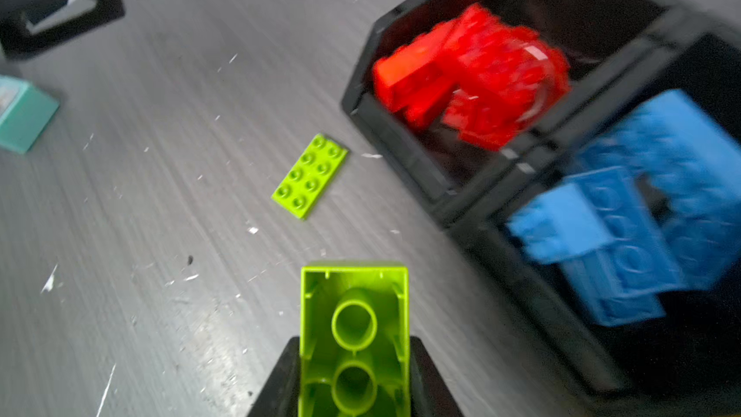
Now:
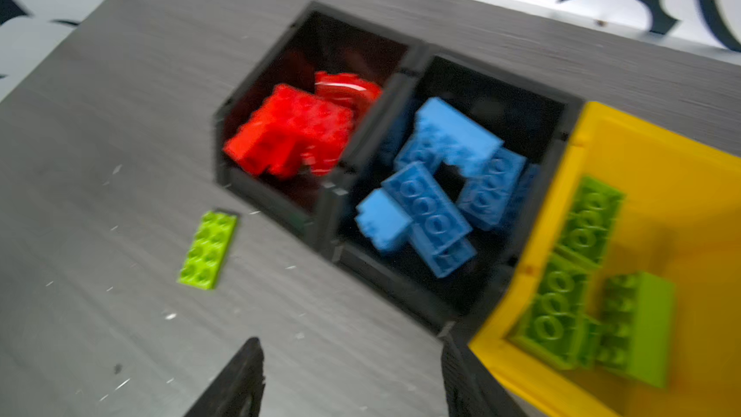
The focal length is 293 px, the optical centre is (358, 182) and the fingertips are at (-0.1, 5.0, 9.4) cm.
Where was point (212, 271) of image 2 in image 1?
[308, 200]
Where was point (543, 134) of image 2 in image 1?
out of view
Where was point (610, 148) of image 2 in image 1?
out of view
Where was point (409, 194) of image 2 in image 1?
[598, 205]
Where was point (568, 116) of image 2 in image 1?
out of view
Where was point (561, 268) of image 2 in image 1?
out of view
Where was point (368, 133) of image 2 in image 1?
[589, 104]
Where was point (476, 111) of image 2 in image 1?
[736, 131]
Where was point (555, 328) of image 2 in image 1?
out of view
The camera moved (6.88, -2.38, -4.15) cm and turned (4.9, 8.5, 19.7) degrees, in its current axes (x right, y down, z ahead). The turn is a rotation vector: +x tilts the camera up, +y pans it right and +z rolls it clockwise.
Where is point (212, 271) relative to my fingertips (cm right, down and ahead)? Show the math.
Same point in image 1: (308, 200)
Lens distortion: small
With the camera's turn undone = (308, 200) rotated by (-4.9, -8.5, -19.7) degrees = (276, 250)
Shift in x = 276 - 212 = 64 px
Pixels from centre = 276 - 358 = -82 px
Depth = (focal length × move right - pixels from centre × move ahead) / shift = (293 × 6.88 - (-82) × (-4.15)) / 64 = (2015.84 - 340.3) / 64 = 1675.54 / 64 = 26.2 cm
Right of the camera ≈ -13.0 cm
Down from the camera ≈ 7.4 cm
From the fingertips = (right, down, depth) - fingertips = (-13.0, 7.4, 26.2) - (-0.1, 5.0, 9.4) = (-12.9, 2.4, 16.8) cm
Between the fingers? no
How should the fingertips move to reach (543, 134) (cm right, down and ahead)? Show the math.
Same point in image 1: out of view, so can't triangulate
Estimated depth ≈ 21.9 cm
Right of the camera ≈ 14.0 cm
Down from the camera ≈ -3.4 cm
From the fingertips = (right, down, depth) - fingertips = (14.0, -3.4, 21.9) - (-0.1, 5.0, 9.4) = (14.1, -8.4, 12.5) cm
Between the fingers? no
